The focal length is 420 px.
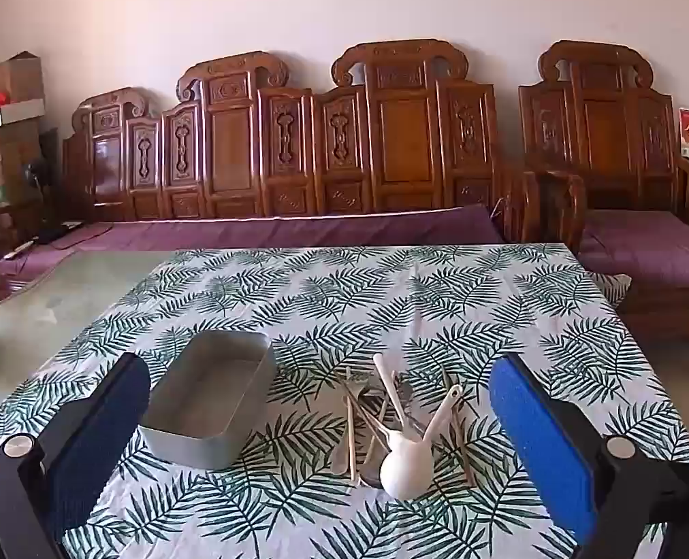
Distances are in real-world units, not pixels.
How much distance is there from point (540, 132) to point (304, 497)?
1467 mm

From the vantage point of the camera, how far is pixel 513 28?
129.1cm

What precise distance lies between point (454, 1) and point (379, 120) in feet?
1.864

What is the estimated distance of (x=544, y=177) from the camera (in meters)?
1.023

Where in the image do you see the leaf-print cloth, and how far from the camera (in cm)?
(323, 551), 32.4 cm

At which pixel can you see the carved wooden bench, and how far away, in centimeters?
(295, 149), 157.0 centimeters

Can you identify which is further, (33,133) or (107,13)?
(33,133)

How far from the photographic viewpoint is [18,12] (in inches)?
60.32

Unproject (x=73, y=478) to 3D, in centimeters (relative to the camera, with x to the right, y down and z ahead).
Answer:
(-5.5, 4.3, 6.7)

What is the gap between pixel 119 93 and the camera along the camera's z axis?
1645 millimetres

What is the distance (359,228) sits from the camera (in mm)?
1395

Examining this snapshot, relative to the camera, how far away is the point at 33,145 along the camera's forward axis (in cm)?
167.9

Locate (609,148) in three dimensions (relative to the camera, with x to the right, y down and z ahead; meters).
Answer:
(1.018, -0.470, 1.310)

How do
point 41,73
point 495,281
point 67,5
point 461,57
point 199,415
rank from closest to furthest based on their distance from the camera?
point 199,415
point 495,281
point 461,57
point 67,5
point 41,73

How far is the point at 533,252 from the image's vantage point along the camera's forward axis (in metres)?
0.851

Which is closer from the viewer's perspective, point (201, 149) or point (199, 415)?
point (199, 415)

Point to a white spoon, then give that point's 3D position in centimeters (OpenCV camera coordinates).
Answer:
(406, 466), at (6.1, 18.1, 37.5)

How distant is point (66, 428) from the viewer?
7.3 cm

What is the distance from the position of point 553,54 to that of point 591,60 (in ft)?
0.524

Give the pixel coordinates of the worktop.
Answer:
[62,294]

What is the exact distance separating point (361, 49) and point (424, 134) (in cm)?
40.7
